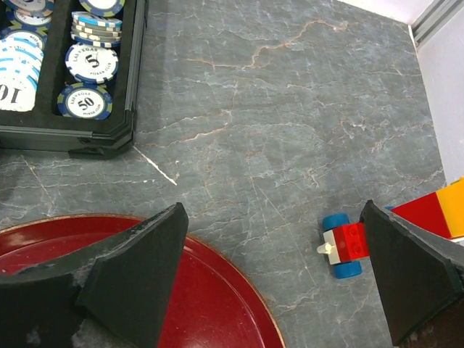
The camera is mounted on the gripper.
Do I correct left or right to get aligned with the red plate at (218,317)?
left
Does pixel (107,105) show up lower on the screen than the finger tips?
no
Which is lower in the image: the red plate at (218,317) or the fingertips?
the red plate at (218,317)
